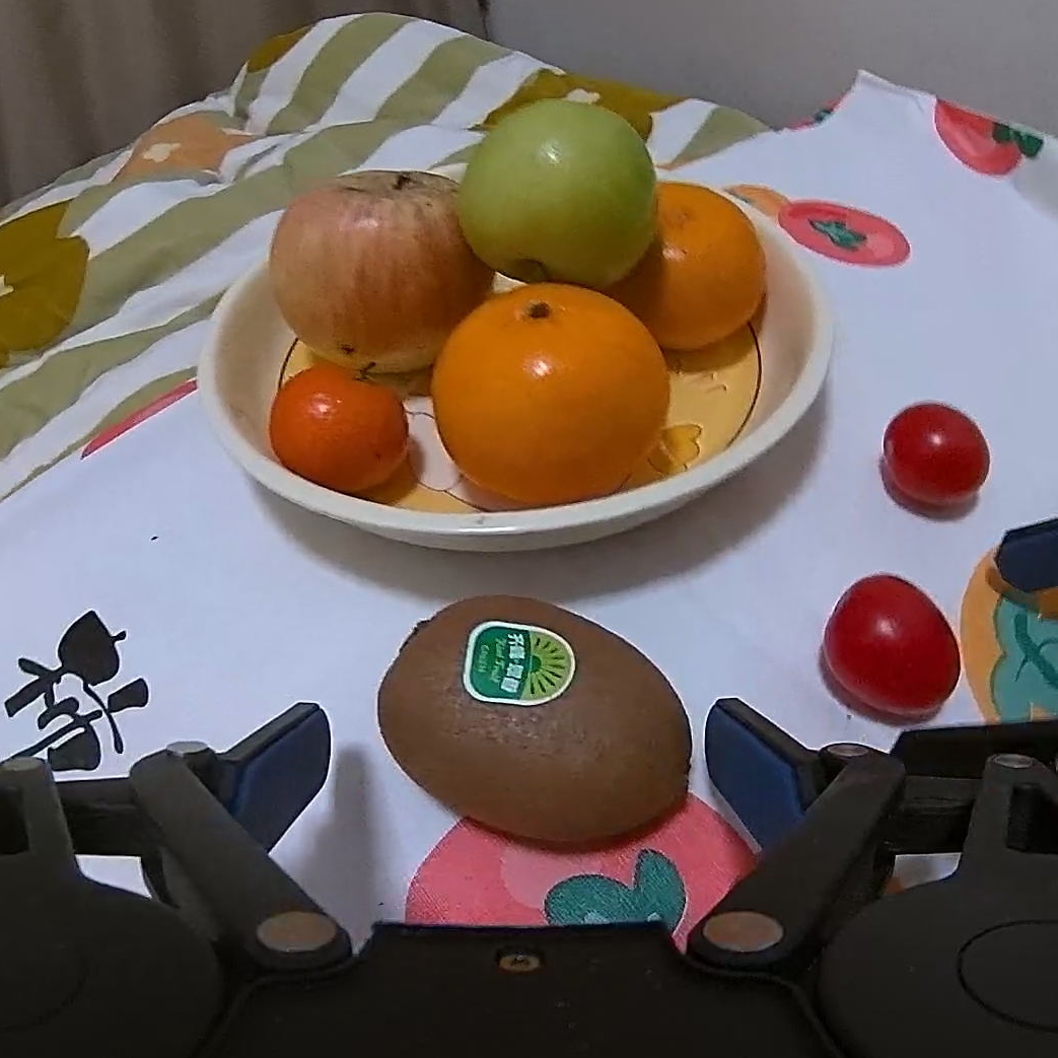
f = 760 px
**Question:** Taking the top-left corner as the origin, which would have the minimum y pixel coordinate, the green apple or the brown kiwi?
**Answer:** the green apple

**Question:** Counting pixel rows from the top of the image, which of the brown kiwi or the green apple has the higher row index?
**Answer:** the brown kiwi

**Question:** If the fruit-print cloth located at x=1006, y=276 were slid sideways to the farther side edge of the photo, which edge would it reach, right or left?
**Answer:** left

